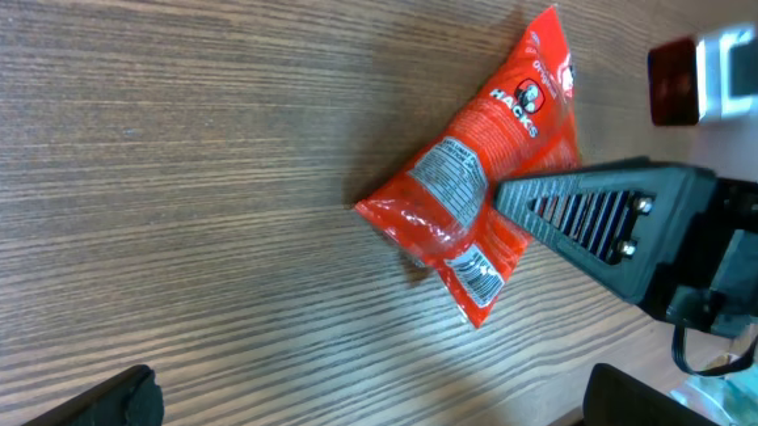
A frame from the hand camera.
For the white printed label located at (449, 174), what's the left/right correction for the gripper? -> 4 cm right.
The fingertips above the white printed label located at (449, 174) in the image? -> No.
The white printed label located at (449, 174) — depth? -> 22 cm.
